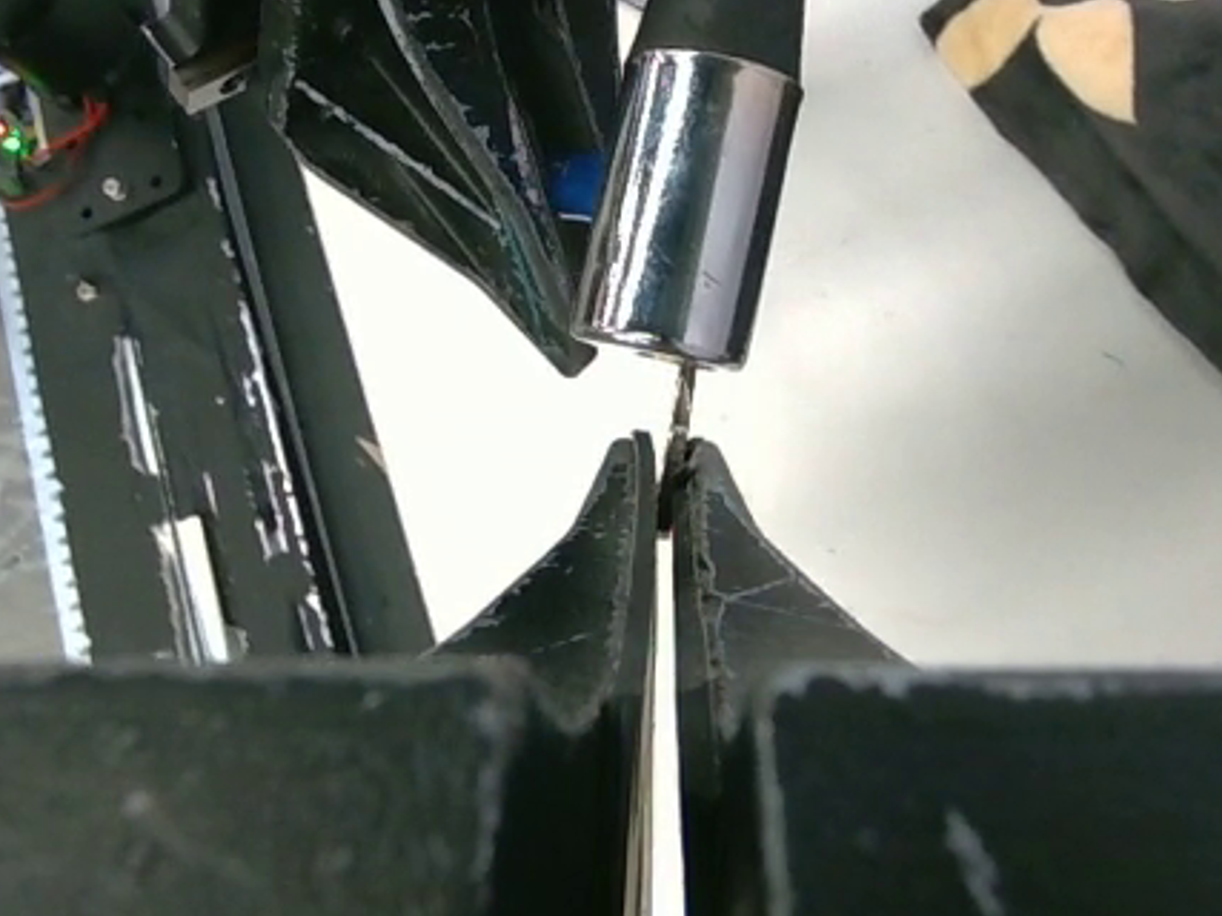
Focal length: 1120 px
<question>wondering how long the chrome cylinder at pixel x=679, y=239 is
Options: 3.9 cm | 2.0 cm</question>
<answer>3.9 cm</answer>
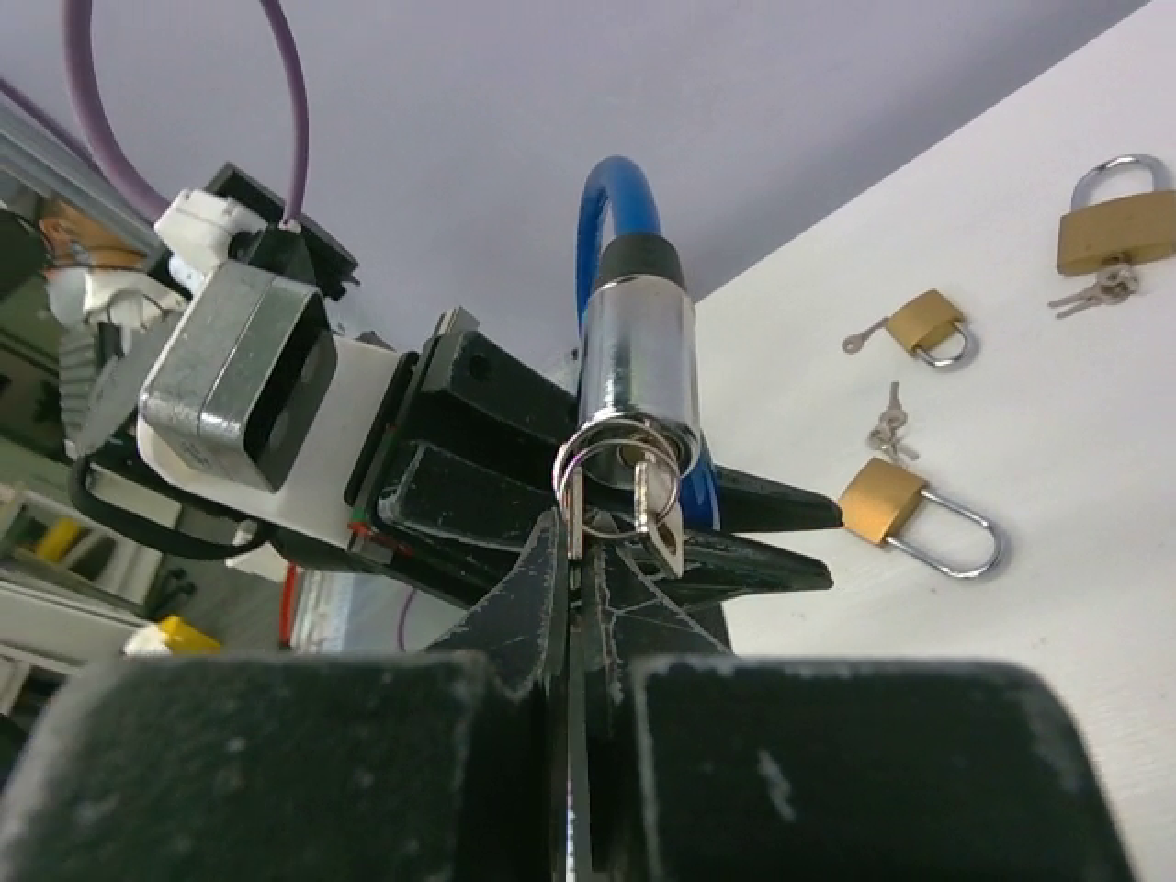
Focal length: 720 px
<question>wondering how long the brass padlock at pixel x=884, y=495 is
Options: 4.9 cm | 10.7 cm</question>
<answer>10.7 cm</answer>
